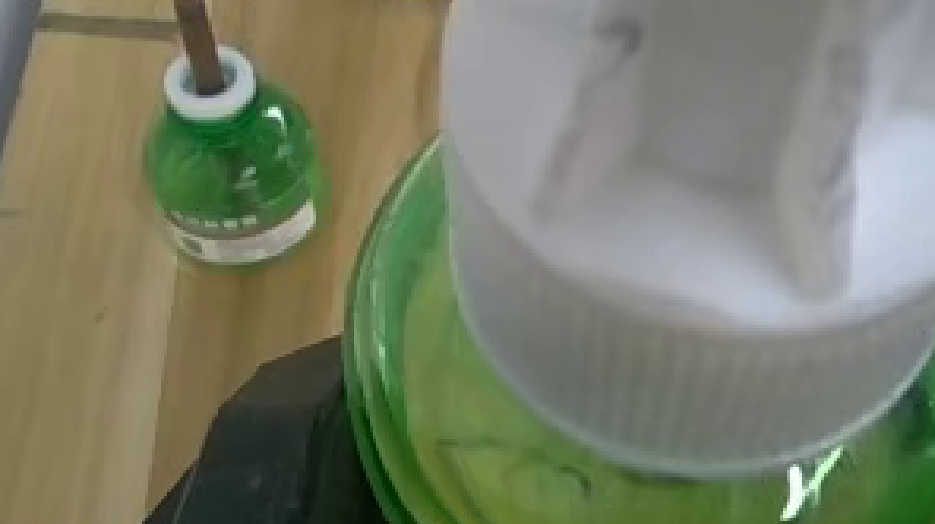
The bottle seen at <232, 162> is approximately 38 millimeters in width.
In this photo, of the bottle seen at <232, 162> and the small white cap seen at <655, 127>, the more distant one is the bottle.
